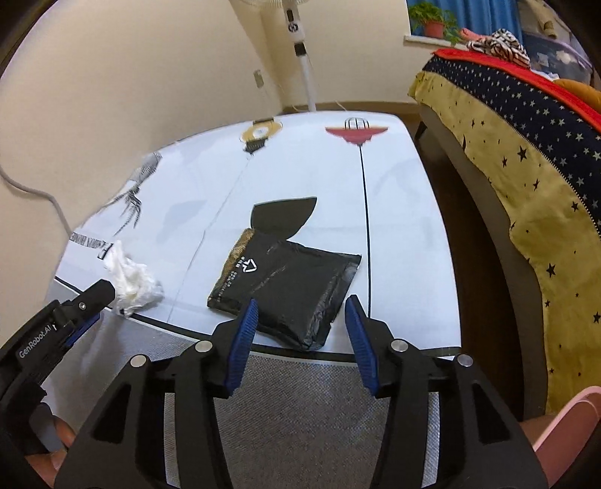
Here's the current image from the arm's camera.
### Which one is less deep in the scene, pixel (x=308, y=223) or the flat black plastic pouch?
flat black plastic pouch

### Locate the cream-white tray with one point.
No cream-white tray visible.

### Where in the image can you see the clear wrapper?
Can't see any clear wrapper.

